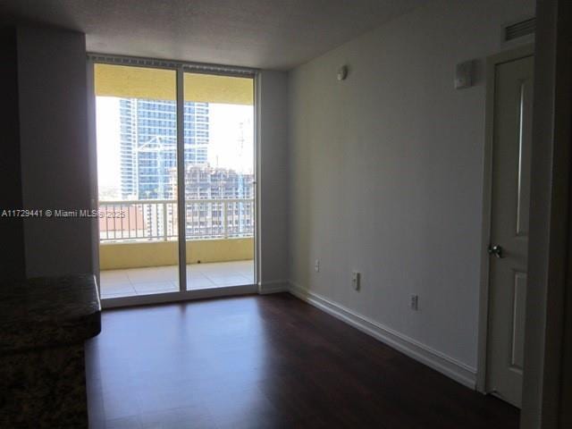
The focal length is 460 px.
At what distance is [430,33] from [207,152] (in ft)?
9.29

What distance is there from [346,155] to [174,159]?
6.33 feet

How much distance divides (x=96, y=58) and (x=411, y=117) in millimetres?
3093

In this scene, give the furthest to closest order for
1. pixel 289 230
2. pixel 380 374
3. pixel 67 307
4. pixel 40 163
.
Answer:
pixel 289 230 > pixel 40 163 > pixel 380 374 > pixel 67 307

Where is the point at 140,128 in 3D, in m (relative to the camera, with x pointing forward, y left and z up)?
(4.86, 1.54, 0.91)

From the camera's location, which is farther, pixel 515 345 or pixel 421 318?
pixel 421 318

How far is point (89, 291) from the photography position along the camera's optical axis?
3.42ft

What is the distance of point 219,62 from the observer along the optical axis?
4789mm

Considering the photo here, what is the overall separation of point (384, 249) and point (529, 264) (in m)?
3.23

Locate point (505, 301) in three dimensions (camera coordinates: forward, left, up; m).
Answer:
(2.69, -1.29, -0.51)

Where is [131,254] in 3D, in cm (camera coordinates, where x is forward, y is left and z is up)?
(616, 207, -53)

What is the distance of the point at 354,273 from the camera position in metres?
4.11

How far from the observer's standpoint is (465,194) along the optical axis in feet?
9.53

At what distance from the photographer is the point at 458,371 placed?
299cm

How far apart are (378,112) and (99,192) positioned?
9.63 ft

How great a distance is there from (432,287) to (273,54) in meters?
2.67

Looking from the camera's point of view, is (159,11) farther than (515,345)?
Yes

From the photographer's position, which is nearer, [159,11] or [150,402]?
[150,402]

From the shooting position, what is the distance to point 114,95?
15.4 ft

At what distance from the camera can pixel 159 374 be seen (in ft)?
10.1

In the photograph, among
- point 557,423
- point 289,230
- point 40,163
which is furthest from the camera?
point 289,230

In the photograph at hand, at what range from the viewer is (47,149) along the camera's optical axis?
12.7 ft

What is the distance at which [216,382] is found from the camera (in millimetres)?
2959
